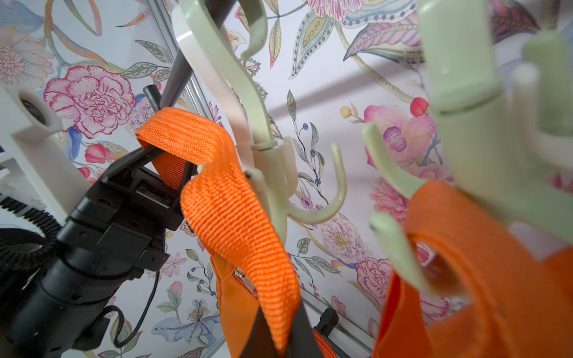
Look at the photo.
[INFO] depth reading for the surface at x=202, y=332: 0.610m
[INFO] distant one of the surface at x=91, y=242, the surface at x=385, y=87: The surface at x=385, y=87
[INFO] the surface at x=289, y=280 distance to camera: 0.072m
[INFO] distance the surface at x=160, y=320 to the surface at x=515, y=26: 0.807m
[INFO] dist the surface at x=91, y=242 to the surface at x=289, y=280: 0.131m
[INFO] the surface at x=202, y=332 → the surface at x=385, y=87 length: 0.756m
